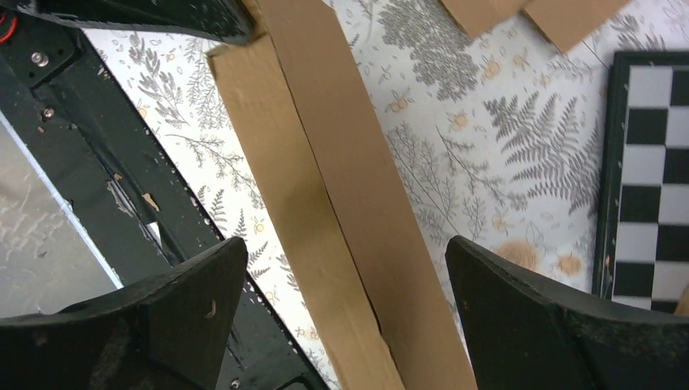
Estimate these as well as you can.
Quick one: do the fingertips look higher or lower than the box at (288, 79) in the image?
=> Lower.
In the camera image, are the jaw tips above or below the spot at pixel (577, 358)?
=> Above.
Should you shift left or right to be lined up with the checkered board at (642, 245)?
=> Right.
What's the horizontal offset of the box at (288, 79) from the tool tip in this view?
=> 1.0 inches left.
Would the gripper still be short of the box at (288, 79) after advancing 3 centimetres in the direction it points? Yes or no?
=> Yes.
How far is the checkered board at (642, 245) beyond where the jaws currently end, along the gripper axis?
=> 3.7 inches.
